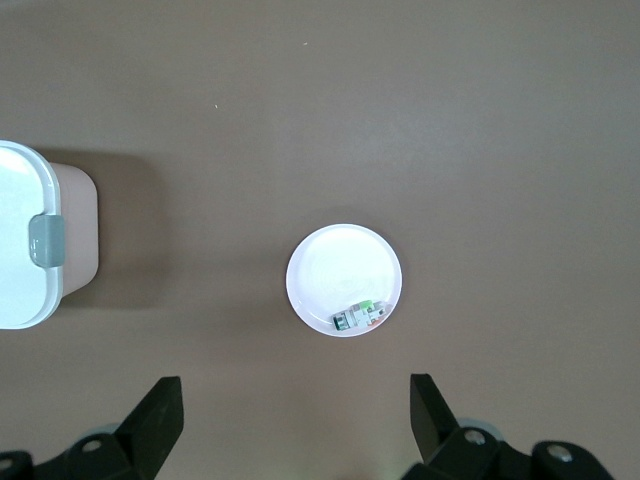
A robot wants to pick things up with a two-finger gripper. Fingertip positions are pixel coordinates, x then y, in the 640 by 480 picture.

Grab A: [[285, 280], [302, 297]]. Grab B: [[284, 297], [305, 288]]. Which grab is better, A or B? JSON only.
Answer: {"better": "B", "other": "too_narrow"}

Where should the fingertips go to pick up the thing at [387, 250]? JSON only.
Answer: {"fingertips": [[282, 291], [306, 286]]}

